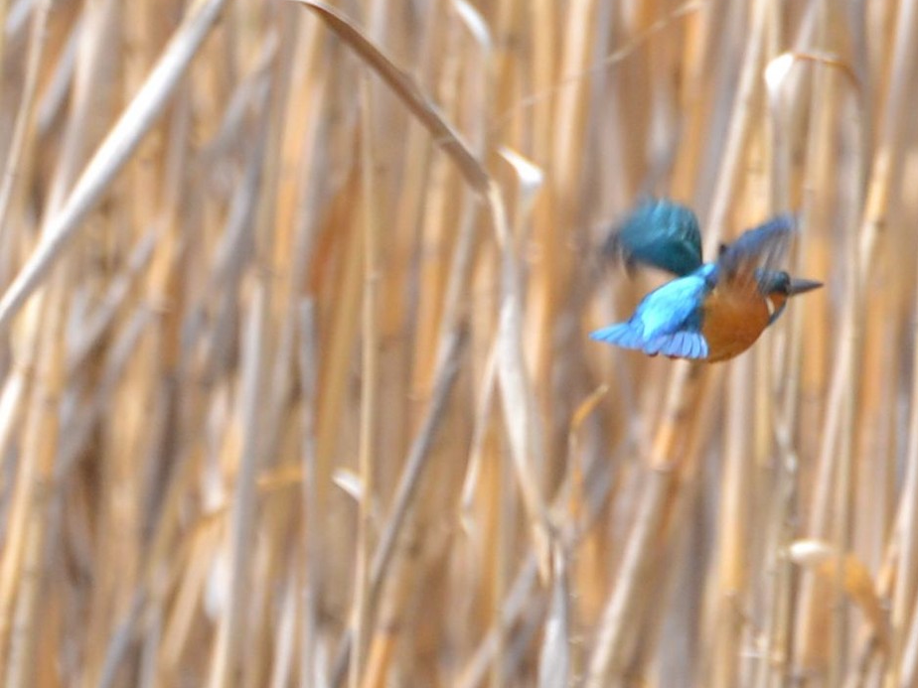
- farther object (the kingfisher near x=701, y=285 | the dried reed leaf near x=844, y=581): The dried reed leaf
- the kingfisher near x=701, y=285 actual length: 0.14m
